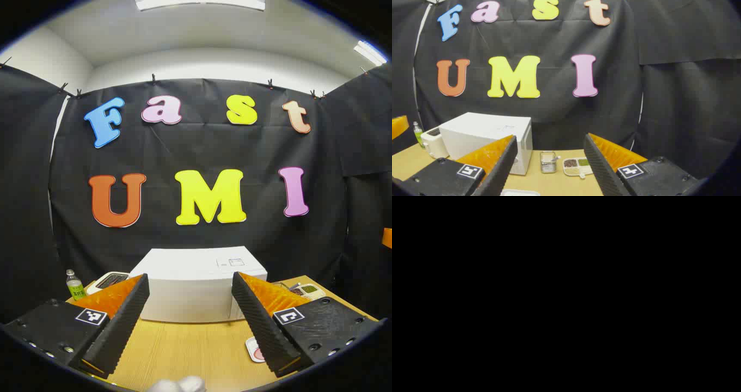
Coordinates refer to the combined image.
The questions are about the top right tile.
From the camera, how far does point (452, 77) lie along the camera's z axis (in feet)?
2.137

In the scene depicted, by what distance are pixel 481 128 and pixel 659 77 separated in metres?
1.021

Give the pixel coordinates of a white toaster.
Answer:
(433,142)

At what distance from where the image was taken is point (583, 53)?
0.819m

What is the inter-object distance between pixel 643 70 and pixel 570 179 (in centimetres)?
87.0

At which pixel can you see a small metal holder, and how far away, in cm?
(548, 162), 60.5 cm

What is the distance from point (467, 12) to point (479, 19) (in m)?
0.138

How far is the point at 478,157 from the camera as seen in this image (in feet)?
0.288

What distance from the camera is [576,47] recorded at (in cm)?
80.9

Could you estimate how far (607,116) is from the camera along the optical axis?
91.3cm

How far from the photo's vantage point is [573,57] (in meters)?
0.818

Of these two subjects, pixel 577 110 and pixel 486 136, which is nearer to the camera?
pixel 486 136

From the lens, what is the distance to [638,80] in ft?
2.870

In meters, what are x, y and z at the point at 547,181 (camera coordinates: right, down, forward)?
(-0.065, 0.431, 0.505)

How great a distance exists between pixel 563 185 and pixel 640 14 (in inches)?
48.41

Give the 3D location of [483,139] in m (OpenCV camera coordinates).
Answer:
(-0.314, 0.198, 0.445)

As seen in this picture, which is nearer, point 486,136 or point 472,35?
point 486,136

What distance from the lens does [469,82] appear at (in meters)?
0.717
